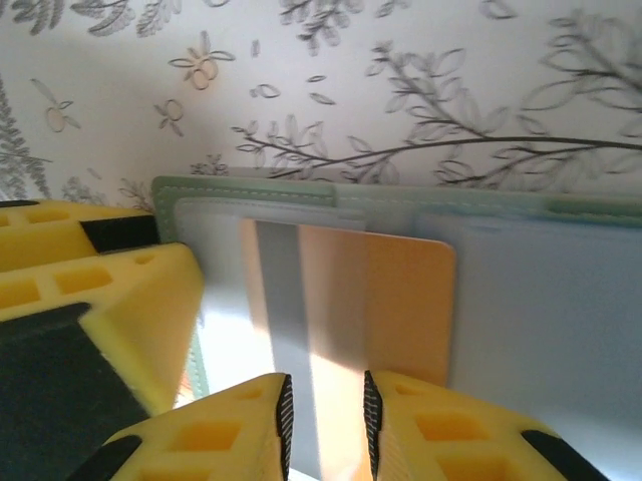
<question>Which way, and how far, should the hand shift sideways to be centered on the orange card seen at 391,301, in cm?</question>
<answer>Right by 1.4 centimeters</answer>
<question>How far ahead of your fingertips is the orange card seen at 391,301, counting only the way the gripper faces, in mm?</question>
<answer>6 millimeters</answer>
